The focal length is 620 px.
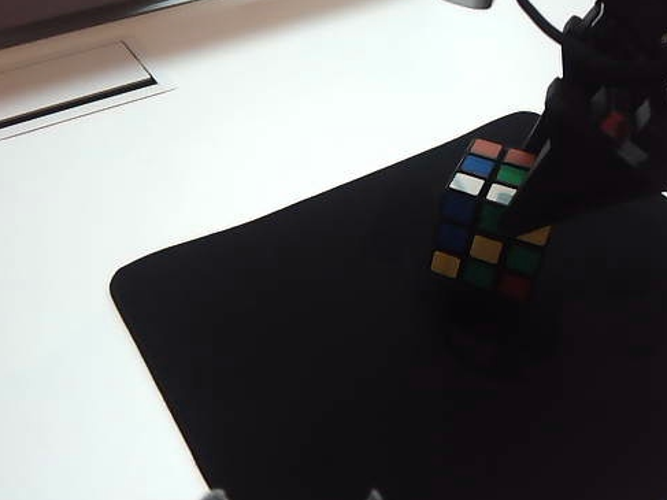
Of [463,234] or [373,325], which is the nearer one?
[463,234]

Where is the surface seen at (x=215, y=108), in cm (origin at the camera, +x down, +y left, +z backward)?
(-12.2, 10.1, -54.6)

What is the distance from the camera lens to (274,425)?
1.059ft

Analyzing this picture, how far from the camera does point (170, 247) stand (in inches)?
16.57

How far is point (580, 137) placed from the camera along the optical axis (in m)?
0.263

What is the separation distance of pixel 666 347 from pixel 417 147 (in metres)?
0.239

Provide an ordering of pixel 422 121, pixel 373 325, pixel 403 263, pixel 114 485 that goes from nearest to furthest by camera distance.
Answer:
1. pixel 114 485
2. pixel 373 325
3. pixel 403 263
4. pixel 422 121

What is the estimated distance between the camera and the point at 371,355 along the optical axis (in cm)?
35.3

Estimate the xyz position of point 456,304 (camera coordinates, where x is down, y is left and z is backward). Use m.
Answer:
(0.034, -0.076, -0.378)

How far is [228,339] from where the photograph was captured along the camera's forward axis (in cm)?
36.4

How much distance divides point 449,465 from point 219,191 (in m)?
0.263

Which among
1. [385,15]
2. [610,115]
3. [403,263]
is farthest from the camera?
[385,15]

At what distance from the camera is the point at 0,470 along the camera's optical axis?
31.4 centimetres

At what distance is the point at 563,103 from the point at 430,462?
180mm

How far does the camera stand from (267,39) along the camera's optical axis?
0.638 meters

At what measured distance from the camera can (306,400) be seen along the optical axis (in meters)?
0.333

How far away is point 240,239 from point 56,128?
0.216m

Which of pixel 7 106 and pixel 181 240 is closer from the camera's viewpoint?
pixel 181 240

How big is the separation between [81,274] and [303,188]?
164 mm

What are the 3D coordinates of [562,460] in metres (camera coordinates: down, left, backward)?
(0.105, -0.114, -0.304)

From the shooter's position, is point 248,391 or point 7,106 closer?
point 248,391

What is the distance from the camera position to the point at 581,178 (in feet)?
0.912

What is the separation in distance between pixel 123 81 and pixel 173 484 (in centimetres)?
40.1
